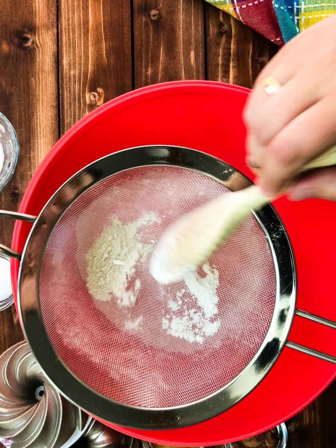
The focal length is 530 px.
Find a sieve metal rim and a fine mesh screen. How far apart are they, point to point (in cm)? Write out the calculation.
Sieve metal rim: at (47, 347), depth ≈ 39.3 cm
Fine mesh screen: at (151, 313), depth ≈ 43.9 cm
Gap across the image ≈ 7.7 cm
Depth gap = 43.9 - 39.3 = 4.6 cm
Distance = √(gap across the image² + depth gap²) = √(7.7² + 4.6²) = 9.0 cm
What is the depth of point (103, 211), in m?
0.428
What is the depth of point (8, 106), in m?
0.489
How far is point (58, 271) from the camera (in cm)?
41.4
